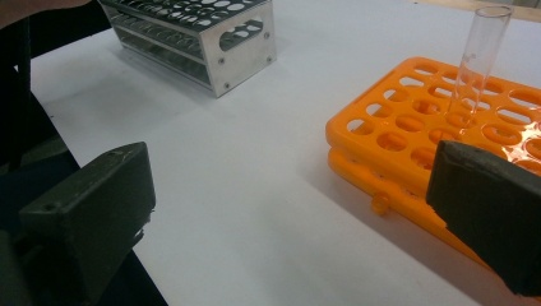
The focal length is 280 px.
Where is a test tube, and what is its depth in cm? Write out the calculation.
Pixel: (493, 15)
Endpoints: (461, 61), (490, 71)
Apparent size = √((490 - 461)² + (71 - 61)²) = 31 px
Physical size ≈ 1.6 cm
Distance = focal length × physical size / apparent size = 280 × 1.6 / 31 = 14.5 cm
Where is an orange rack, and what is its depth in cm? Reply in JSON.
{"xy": [385, 131], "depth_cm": 17.8}
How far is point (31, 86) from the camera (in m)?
0.387
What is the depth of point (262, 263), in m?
0.178
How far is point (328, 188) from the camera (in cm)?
21.3
